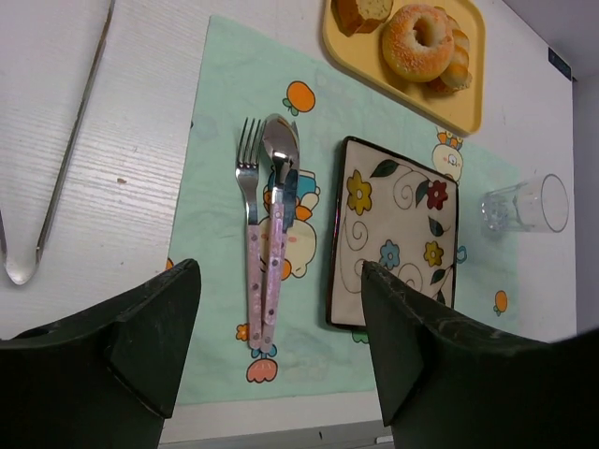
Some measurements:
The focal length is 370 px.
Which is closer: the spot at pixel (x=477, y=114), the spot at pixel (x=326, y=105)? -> the spot at pixel (x=326, y=105)
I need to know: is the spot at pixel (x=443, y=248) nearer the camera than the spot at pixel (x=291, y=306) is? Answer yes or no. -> no
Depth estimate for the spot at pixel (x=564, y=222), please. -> approximately 52.5 centimeters
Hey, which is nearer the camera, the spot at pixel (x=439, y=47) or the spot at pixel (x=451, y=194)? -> the spot at pixel (x=439, y=47)
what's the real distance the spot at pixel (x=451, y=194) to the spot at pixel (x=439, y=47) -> approximately 18.9 centimeters
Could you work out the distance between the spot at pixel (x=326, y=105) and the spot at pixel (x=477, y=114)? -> approximately 29.8 centimeters
